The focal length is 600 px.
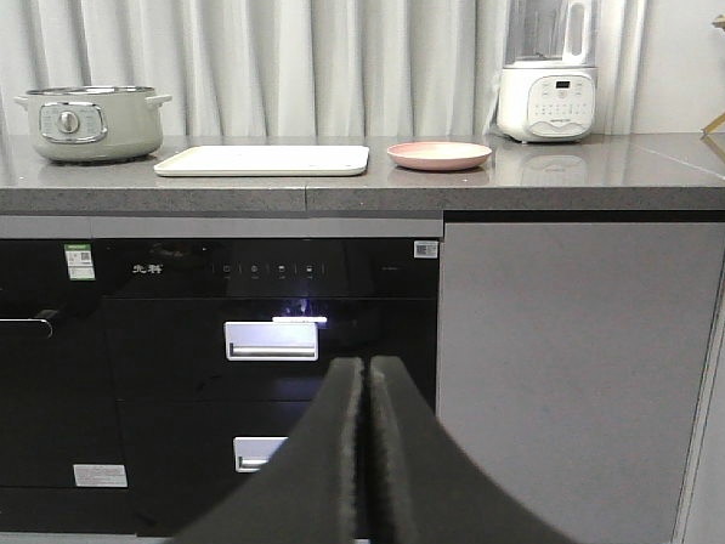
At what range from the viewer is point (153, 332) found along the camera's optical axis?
108.5 centimetres

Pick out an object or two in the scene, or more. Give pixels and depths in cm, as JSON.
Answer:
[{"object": "white blender", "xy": [548, 66], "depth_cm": 131.4}]

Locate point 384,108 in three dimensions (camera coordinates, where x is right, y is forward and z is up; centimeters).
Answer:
(5.7, 155.6, 42.4)

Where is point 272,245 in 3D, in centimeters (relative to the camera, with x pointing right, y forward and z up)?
(-15.2, 101.9, 4.4)

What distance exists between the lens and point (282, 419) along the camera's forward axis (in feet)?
3.745

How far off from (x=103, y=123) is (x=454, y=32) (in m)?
0.837

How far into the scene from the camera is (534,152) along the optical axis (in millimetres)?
1263

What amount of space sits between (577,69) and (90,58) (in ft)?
3.869

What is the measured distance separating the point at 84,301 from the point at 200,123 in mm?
673

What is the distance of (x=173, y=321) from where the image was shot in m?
1.077

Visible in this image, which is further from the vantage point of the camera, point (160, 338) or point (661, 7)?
point (661, 7)

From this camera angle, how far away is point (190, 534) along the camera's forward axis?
0.209 feet

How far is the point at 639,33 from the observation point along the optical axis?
143.2 cm

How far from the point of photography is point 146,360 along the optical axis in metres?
1.105

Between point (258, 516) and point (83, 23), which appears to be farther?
point (83, 23)

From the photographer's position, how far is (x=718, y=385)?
1.039 metres

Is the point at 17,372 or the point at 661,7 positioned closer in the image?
the point at 17,372

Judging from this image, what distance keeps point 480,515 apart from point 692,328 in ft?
3.654
